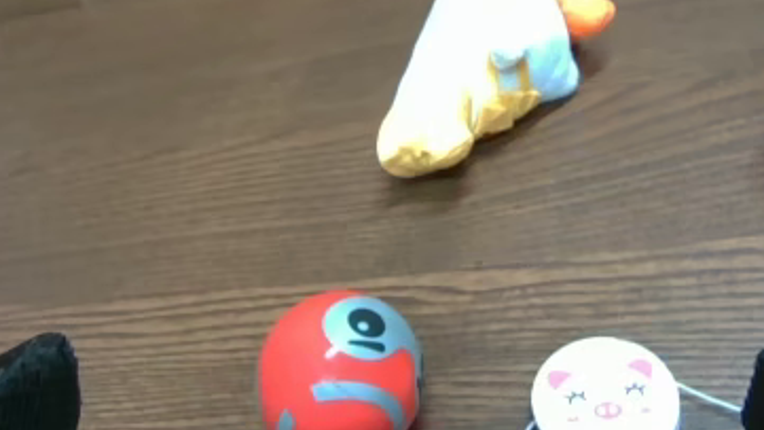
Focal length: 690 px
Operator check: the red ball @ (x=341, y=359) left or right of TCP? I'm going with left.
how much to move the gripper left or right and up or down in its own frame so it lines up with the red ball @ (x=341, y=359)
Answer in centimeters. Move the gripper 2.4 cm left and 9.2 cm down.
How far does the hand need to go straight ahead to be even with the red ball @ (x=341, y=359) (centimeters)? Estimated 9.5 cm.
